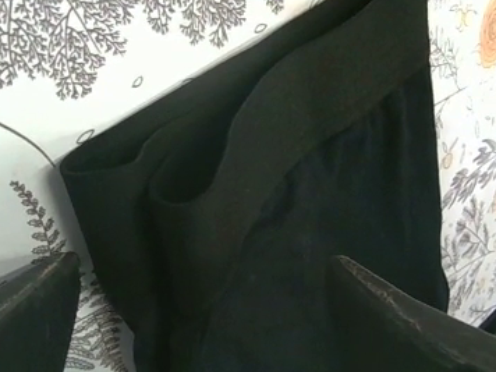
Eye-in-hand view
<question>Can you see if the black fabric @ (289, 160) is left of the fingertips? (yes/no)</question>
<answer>no</answer>
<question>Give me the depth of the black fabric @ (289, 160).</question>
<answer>184mm</answer>
